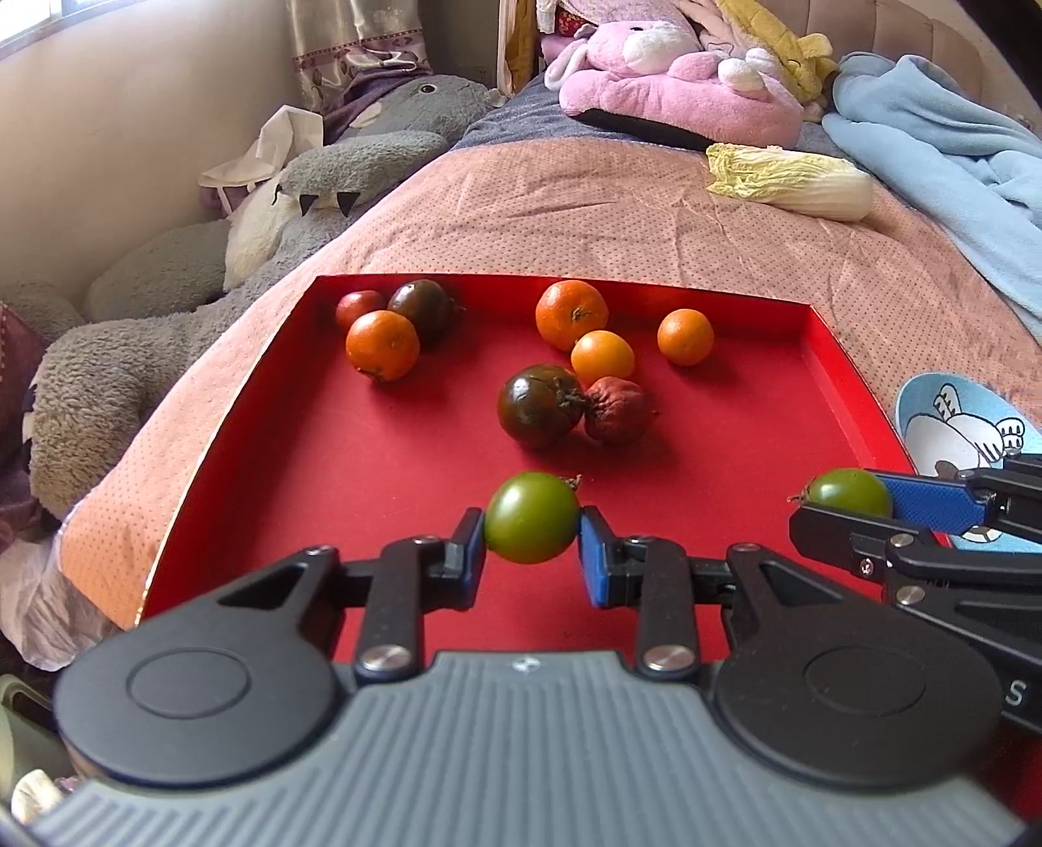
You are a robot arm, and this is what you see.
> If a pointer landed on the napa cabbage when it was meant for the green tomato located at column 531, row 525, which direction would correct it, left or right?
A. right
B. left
B
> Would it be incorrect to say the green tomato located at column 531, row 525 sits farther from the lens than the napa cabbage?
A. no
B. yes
B
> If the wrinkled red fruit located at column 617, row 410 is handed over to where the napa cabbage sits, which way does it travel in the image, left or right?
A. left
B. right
B
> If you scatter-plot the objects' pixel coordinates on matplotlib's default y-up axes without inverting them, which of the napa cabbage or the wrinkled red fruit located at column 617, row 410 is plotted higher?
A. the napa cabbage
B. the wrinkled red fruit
B
